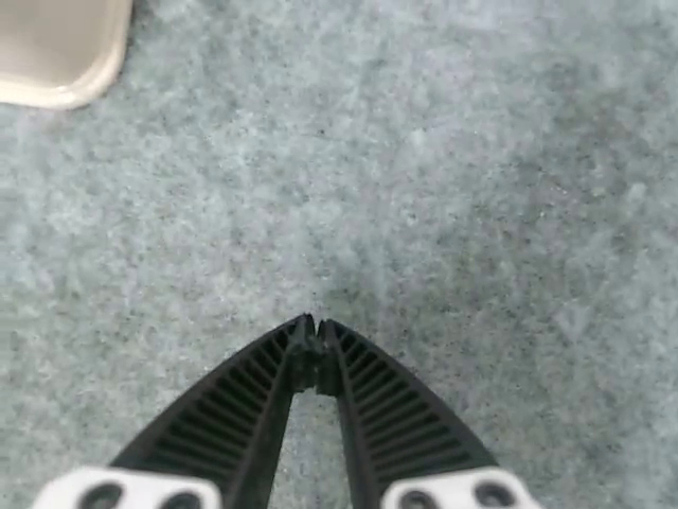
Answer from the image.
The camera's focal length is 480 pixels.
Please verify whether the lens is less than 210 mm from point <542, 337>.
Yes.

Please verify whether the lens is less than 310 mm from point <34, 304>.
Yes.

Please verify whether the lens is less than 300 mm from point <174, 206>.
Yes.

